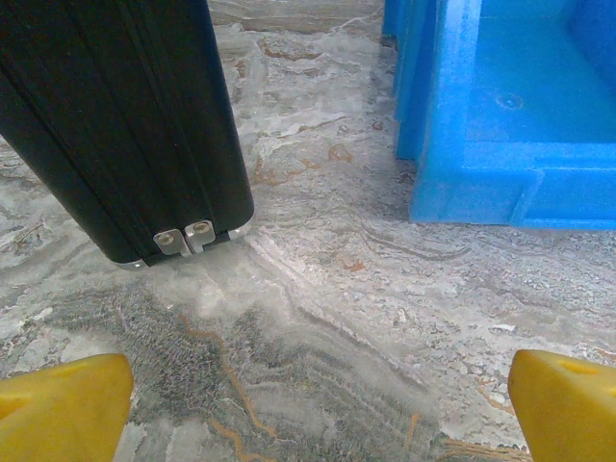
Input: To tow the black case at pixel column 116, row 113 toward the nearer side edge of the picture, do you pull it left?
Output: yes
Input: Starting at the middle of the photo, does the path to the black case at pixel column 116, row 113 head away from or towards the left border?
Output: towards
